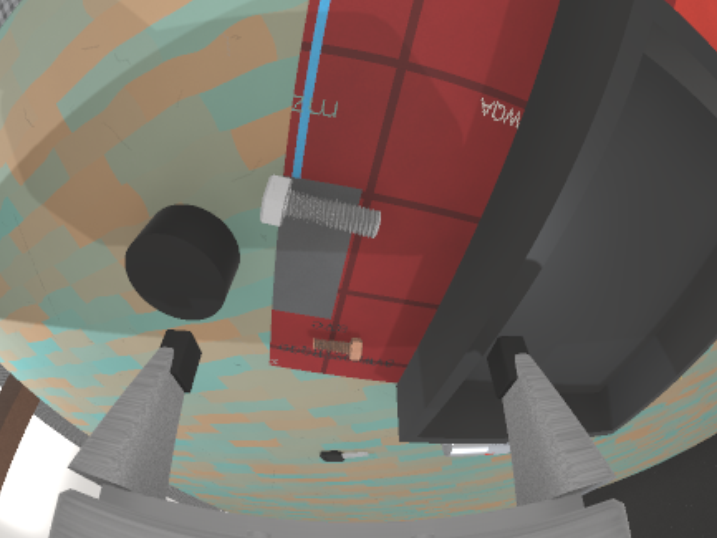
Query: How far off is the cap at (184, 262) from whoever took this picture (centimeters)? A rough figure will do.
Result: 11
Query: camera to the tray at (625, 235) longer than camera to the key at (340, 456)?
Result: No
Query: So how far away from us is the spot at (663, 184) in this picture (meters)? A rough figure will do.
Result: 0.10
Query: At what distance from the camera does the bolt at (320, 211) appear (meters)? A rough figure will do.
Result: 0.11
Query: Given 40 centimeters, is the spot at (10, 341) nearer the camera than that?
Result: Yes
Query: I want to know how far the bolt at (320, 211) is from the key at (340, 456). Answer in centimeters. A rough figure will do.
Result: 23
